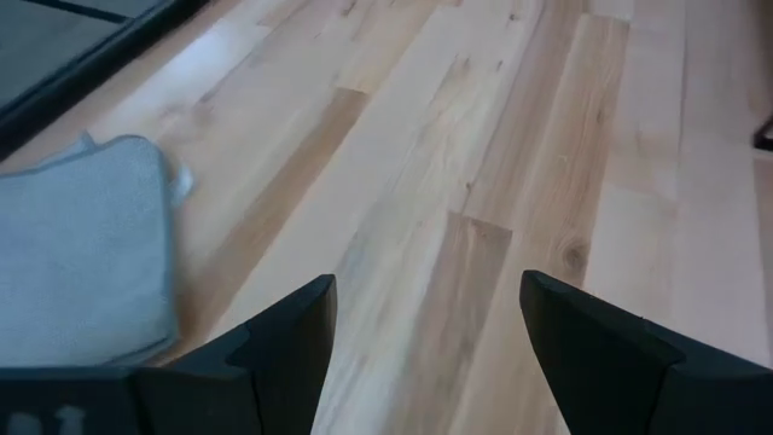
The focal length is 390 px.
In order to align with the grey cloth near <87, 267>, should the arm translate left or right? left
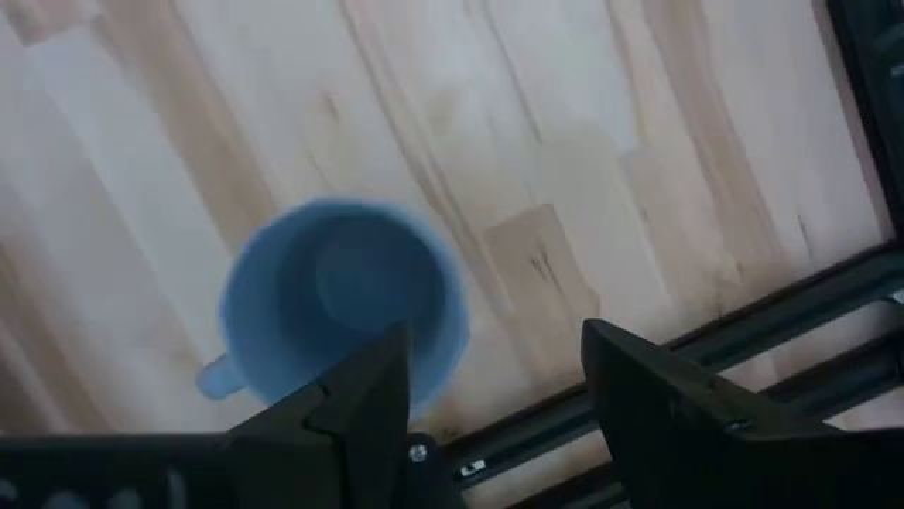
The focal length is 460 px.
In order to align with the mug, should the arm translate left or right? left
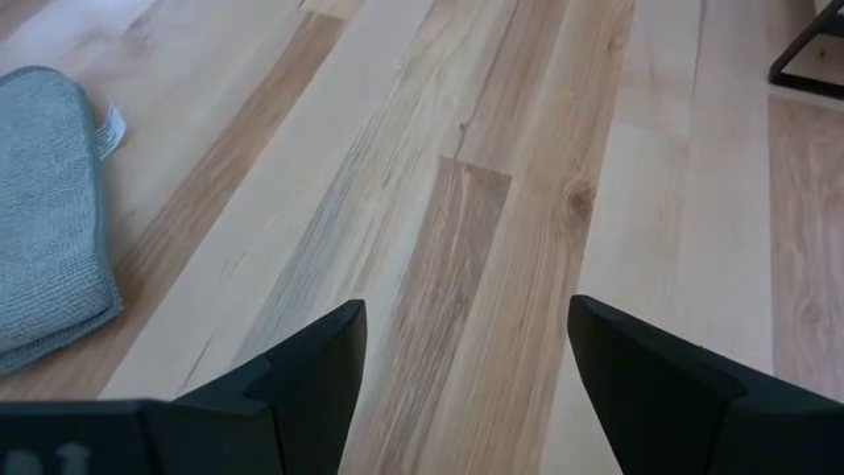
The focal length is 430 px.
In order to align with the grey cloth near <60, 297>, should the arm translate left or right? left
